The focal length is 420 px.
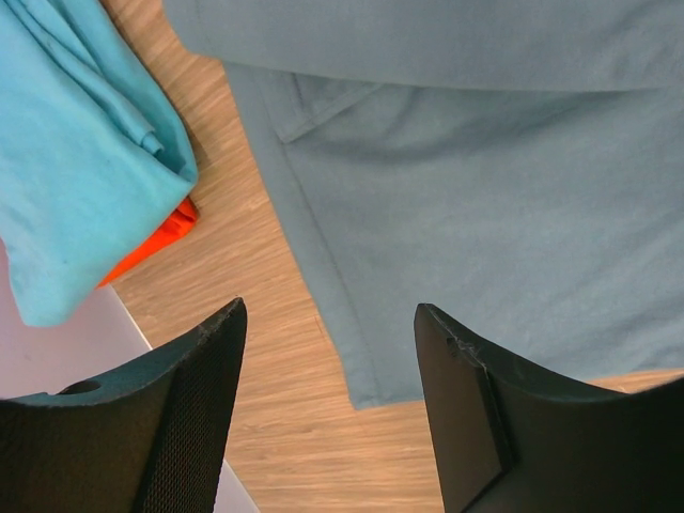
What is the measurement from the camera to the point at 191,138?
266 millimetres

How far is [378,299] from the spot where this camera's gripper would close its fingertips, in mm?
111

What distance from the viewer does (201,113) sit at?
0.256m

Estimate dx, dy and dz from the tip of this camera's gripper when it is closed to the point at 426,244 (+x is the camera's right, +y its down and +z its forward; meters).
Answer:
(0.049, -0.026, 0.081)

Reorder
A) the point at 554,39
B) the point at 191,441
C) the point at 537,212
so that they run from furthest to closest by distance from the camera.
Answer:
1. the point at 537,212
2. the point at 554,39
3. the point at 191,441

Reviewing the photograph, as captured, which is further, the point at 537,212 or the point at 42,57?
the point at 42,57

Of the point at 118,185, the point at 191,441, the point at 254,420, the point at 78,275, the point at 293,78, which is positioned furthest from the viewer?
the point at 254,420

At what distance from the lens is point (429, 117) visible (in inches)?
8.03

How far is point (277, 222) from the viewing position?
26.5 centimetres

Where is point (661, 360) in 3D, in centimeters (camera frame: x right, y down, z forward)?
(15.7, 5.0, 20.5)

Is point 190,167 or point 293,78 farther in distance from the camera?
point 190,167

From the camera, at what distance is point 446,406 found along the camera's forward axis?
11.0 centimetres

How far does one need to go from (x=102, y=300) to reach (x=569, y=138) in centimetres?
38.3

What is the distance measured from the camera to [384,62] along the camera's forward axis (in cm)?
20.2

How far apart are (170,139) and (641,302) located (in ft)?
0.885

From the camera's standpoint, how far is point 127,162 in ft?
0.778

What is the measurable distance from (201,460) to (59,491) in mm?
48

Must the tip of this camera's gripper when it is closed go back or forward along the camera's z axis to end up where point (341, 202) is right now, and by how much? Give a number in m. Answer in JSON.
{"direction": "forward", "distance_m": 0.092}

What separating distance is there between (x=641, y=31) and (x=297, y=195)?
0.577 feet

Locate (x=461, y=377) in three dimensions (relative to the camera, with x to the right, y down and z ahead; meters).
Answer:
(0.027, 0.028, 0.097)

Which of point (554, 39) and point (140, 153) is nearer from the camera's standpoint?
point (554, 39)

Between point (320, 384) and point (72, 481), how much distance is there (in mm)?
259

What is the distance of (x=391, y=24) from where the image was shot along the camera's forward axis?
19.4cm

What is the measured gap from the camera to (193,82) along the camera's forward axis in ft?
0.818

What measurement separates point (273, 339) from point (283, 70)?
7.18 inches

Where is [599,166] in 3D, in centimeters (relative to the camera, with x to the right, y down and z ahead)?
(11.3, -4.1, 18.3)

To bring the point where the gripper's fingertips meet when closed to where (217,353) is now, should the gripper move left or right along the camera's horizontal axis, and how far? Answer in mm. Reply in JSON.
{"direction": "left", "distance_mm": 30}
